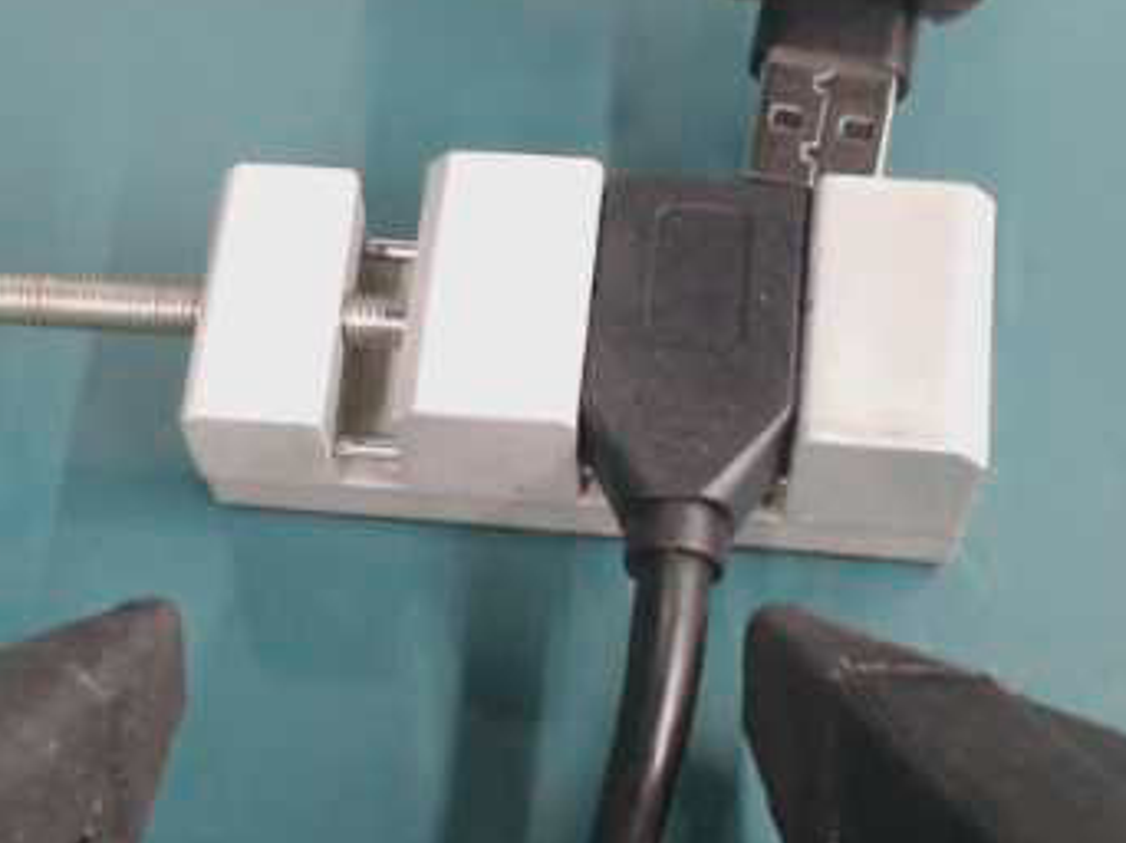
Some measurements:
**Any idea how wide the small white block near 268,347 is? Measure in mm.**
12 millimetres.

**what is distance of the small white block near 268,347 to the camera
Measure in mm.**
174 millimetres.

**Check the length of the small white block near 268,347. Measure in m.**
0.027 metres.

